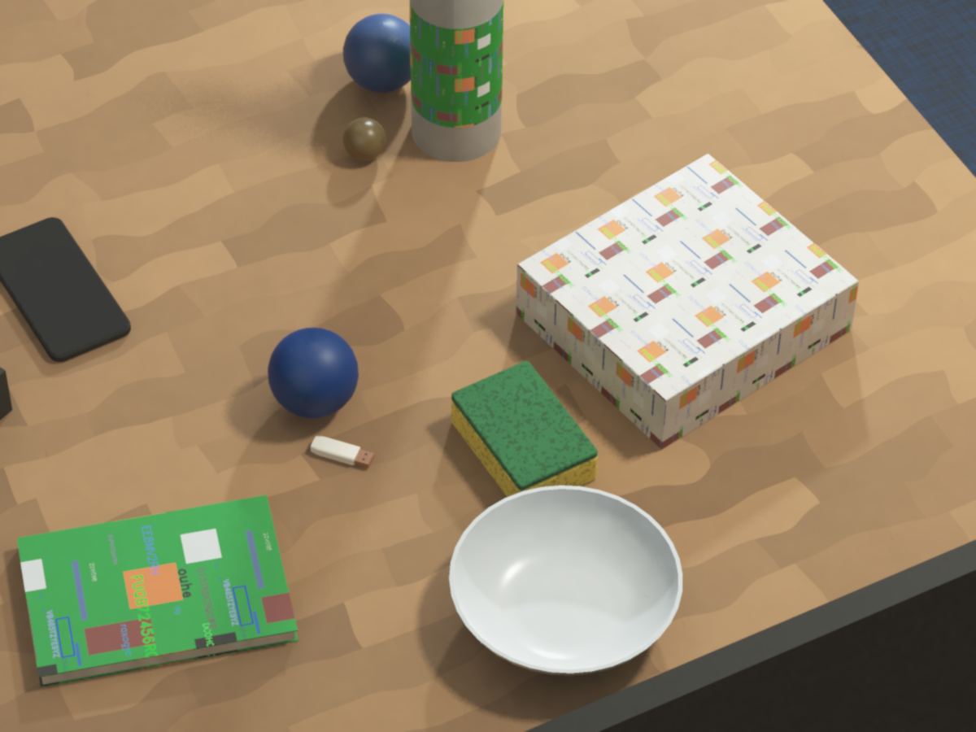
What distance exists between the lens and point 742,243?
233.8 centimetres

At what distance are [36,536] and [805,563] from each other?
0.571m

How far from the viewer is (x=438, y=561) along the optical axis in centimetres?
220.4

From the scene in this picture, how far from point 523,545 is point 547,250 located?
261 millimetres

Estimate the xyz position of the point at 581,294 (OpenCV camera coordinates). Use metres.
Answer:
(0.073, -0.055, 2.301)

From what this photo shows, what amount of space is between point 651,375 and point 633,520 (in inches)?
4.80

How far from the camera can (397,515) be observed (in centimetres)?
223.2

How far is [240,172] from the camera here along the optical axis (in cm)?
246.7

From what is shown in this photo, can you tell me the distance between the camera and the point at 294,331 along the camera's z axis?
2275mm

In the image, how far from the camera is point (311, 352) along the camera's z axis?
2246 millimetres

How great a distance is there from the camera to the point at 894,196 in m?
2.455

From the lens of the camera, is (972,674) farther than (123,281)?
No

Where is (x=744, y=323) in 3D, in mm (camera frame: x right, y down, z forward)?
(197, -33, 2283)

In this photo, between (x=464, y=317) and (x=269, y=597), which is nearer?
(x=269, y=597)

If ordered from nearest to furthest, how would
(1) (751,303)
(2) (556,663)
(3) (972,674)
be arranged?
1. (3) (972,674)
2. (2) (556,663)
3. (1) (751,303)

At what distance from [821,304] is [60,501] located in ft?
1.978

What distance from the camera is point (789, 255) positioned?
7.642ft
